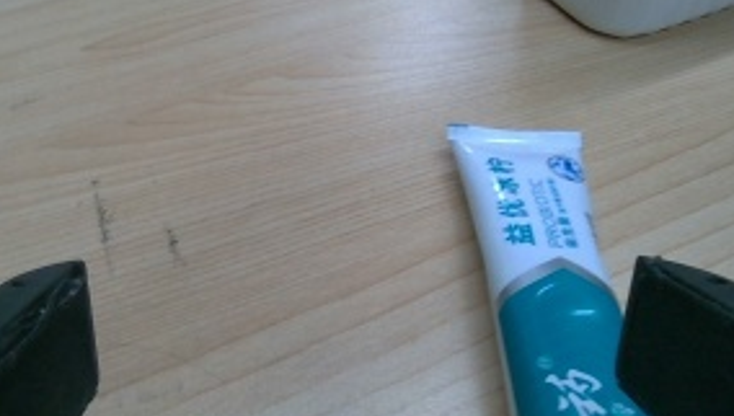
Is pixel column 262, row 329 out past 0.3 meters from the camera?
no
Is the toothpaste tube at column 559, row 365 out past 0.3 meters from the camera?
no
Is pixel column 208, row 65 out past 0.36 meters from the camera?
no
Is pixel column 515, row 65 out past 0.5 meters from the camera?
no
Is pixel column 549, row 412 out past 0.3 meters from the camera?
no
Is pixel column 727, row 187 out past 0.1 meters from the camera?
yes
